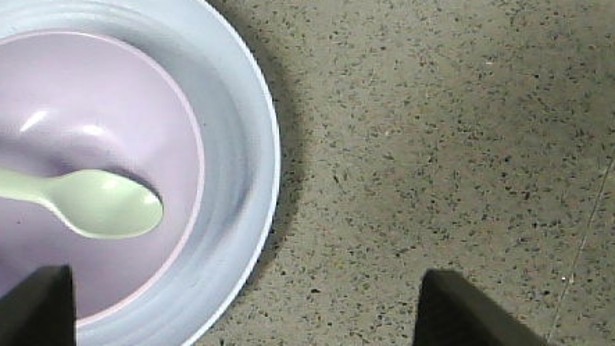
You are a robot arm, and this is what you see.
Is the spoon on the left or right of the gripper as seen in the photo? I'd say left.
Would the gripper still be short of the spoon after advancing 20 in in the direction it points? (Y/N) N.
